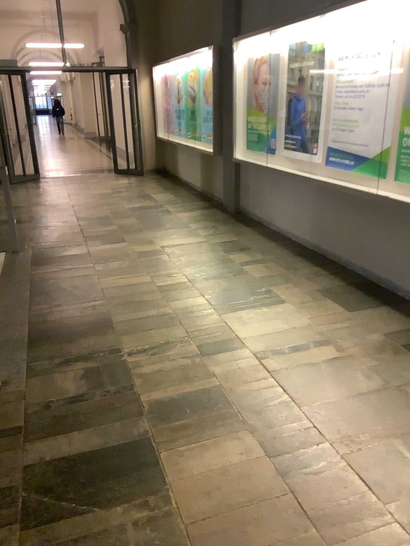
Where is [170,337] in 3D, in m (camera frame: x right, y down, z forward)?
(-0.23, 0.47, 3.08)

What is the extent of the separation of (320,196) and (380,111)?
115 centimetres

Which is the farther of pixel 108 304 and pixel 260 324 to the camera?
pixel 108 304

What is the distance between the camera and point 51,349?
9.68 feet

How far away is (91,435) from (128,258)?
2.63m

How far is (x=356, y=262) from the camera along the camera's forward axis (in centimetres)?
410

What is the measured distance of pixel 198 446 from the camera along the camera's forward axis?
209cm

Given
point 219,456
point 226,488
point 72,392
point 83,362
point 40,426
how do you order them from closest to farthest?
1. point 226,488
2. point 219,456
3. point 40,426
4. point 72,392
5. point 83,362

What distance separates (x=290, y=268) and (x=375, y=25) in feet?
6.86

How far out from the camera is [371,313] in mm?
3357

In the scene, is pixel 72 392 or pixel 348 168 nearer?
pixel 72 392

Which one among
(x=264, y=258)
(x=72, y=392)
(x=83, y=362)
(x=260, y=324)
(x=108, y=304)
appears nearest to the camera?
(x=72, y=392)

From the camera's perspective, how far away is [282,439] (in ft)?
6.96

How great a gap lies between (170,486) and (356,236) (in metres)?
2.90

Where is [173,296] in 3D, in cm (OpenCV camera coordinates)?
(-26, 24, 371)

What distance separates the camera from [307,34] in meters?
4.20

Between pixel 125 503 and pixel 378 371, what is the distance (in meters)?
1.59

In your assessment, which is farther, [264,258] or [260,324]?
[264,258]

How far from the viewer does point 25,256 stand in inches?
188

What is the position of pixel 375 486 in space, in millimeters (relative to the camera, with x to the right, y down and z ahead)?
(700, 895, 1849)

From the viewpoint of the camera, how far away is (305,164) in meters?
4.61

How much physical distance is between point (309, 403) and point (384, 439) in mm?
401

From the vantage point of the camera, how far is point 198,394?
2.47 metres
